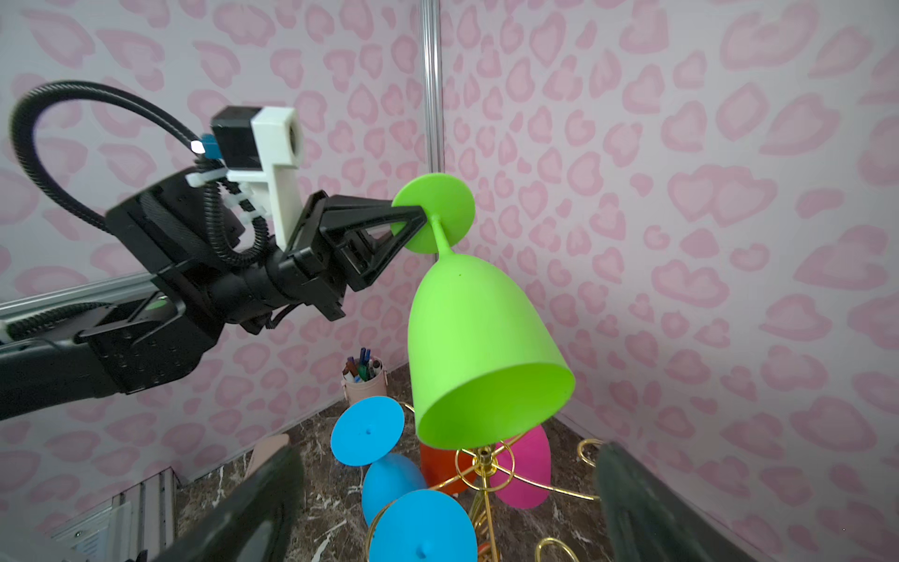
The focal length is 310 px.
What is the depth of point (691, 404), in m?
0.54
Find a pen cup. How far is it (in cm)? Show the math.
Position in the image: (370, 385)
Edge pixels: (344, 393), (387, 383)
Size in pixels = √((387 - 344)² + (393 - 383)²) = 44 px
Physical size ≈ 9.5 cm
Distance = focal length × physical size / size in pixels = 310 × 9.5 / 44 = 66.9 cm
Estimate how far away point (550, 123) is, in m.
0.60
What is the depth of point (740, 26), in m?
0.39
